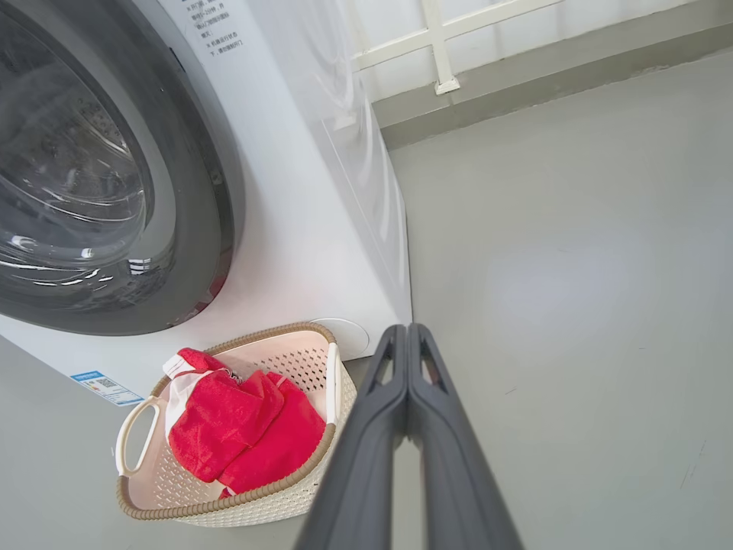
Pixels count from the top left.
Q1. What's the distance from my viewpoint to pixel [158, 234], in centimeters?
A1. Approximately 41.3 cm.

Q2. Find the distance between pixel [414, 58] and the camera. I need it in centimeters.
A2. I'd say 114.1 cm.

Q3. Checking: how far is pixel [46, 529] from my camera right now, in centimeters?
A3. It's 63.2 cm away.

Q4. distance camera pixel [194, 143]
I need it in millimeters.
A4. About 325 mm.

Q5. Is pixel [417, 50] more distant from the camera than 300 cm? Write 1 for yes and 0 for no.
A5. 0

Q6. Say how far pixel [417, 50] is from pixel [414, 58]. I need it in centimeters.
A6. Close to 2.4 cm.

